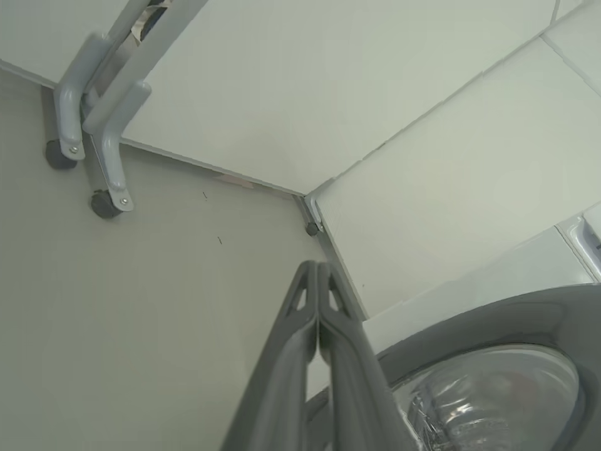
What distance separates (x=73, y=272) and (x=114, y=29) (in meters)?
0.44

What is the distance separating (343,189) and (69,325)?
93.7 cm

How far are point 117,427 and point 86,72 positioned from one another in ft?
2.06

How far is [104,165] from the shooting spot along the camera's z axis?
23.74 inches

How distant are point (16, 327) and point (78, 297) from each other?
0.09 metres

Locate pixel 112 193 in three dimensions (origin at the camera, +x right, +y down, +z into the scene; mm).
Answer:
(-348, -58, 591)

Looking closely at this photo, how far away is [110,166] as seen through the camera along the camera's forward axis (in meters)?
0.61

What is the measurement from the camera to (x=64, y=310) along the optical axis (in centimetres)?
45.3

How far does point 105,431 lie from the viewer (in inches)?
16.79

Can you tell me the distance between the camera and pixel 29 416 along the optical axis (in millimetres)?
365

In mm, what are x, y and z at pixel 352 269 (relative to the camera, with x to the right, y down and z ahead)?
(194, 164, 1122)

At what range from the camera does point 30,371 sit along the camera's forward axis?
15.23 inches

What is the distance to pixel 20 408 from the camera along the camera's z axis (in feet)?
1.19

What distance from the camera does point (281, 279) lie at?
3.113 feet

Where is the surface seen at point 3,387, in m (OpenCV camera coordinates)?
(-0.351, 0.191, 0.357)

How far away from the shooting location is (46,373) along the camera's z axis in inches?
15.72

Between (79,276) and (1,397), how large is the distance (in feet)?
0.61
